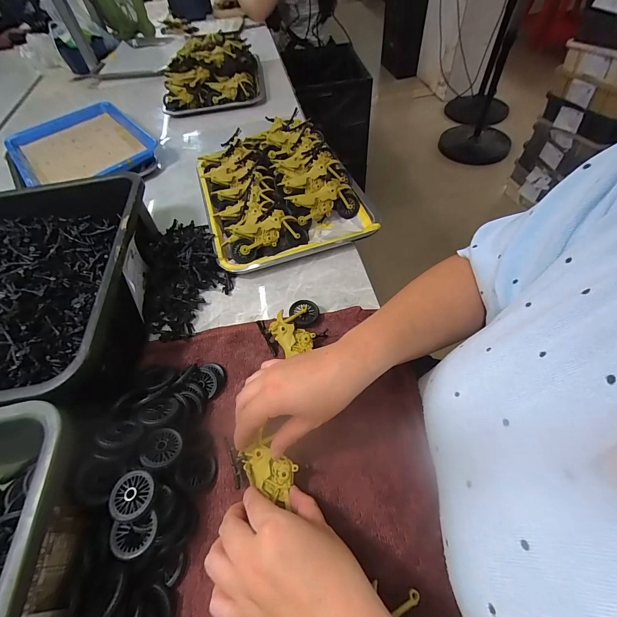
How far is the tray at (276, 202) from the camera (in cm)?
55.9
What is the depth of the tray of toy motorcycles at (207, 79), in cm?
84.4
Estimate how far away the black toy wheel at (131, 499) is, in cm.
26.2
